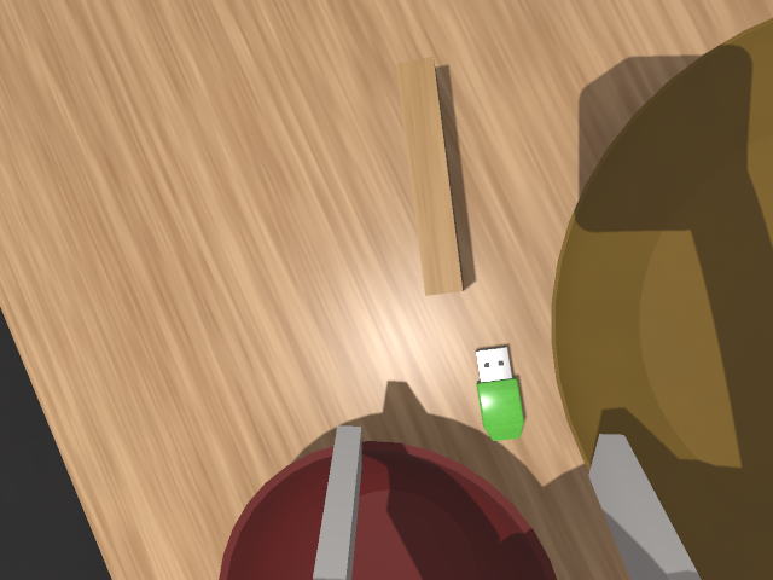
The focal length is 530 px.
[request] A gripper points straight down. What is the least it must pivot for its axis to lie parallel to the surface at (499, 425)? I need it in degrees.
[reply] 83
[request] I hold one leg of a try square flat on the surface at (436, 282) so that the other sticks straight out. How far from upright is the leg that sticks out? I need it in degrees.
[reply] 0
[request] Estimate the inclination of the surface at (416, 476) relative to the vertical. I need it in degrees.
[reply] 47
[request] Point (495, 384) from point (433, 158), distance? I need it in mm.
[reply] 85
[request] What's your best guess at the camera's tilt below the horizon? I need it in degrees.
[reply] 80
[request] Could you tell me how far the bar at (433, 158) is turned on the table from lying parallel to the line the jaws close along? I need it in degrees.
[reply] 81
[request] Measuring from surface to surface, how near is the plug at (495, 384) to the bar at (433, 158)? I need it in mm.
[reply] 23
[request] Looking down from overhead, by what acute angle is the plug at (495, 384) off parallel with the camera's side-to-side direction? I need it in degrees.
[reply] 81
